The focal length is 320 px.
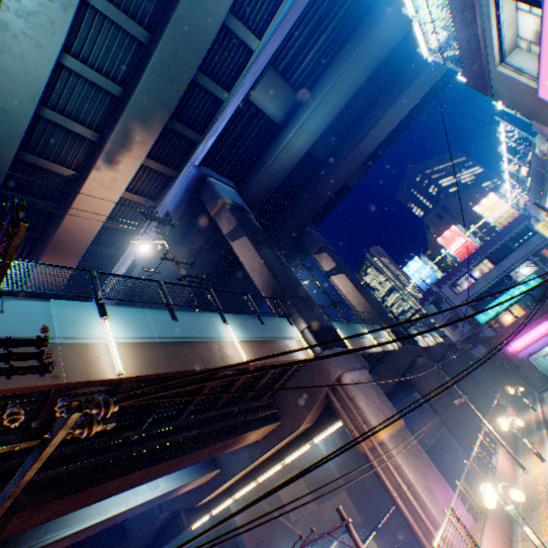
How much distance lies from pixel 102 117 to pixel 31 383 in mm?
15936

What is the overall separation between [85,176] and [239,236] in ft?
31.0

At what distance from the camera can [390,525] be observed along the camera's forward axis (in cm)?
2478

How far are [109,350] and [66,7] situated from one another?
45.2 ft

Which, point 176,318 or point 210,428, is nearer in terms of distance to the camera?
point 176,318

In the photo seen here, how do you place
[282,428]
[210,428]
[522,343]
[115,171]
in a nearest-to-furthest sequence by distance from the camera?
[210,428] < [282,428] < [115,171] < [522,343]

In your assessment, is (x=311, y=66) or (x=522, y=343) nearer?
(x=311, y=66)

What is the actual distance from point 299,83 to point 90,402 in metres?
23.9

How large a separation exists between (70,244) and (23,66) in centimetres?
1008

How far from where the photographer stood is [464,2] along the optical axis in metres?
8.79

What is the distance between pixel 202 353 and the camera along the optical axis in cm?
1116

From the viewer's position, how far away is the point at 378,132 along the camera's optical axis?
29.3 meters

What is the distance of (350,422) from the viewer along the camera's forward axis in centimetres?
1483

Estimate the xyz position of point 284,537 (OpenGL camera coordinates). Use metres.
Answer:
(0.85, -21.97, -26.45)

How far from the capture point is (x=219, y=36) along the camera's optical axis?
17821 millimetres

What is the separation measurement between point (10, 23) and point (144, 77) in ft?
16.9

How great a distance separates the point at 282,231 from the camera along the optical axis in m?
32.8

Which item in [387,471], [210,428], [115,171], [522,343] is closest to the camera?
[210,428]

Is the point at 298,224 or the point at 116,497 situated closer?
the point at 116,497

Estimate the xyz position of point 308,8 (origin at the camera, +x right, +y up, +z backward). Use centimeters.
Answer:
(209, 1615, -2017)

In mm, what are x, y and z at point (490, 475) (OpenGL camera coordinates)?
(10110, -9450, -15139)

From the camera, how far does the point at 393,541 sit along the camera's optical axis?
2374 cm

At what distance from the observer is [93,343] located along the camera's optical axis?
8.58 meters
